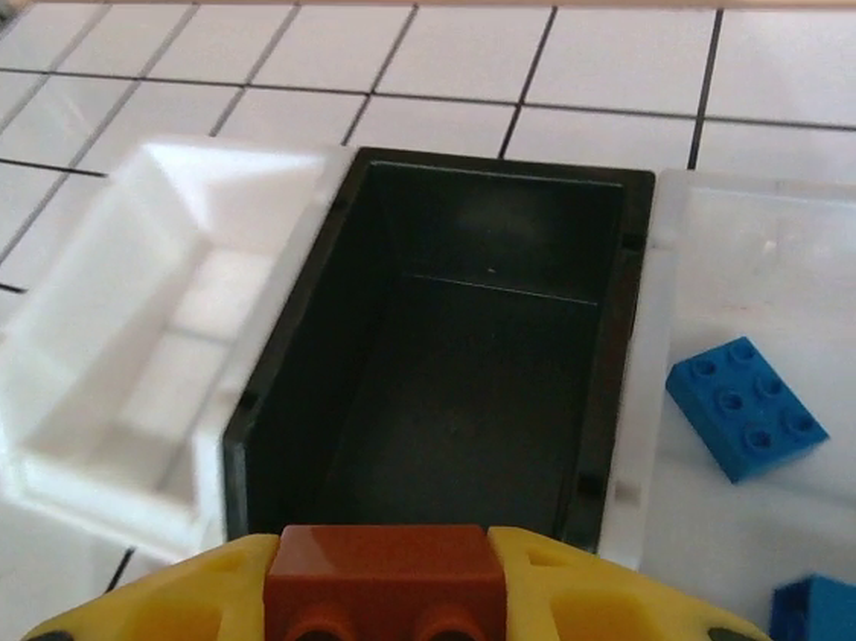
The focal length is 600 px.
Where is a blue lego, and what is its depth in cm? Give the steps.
Position in the image: (736, 401)
Opposite edges: (706, 352), (782, 462)
Span in pixels = √((782 − 706)² + (462 − 352)²) = 134 px
Physical span ≈ 4.7 cm
Depth = focal length × physical span / span in pixels = 600 × 4.7 / 134 = 21.0 cm
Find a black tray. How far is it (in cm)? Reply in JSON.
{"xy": [437, 376], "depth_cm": 28.0}
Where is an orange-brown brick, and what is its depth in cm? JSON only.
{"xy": [380, 614], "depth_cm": 7.5}
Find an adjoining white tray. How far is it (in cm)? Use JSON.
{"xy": [766, 271], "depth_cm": 22.8}
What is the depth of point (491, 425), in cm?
26.3
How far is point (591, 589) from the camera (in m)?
0.070
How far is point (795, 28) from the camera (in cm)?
34.7
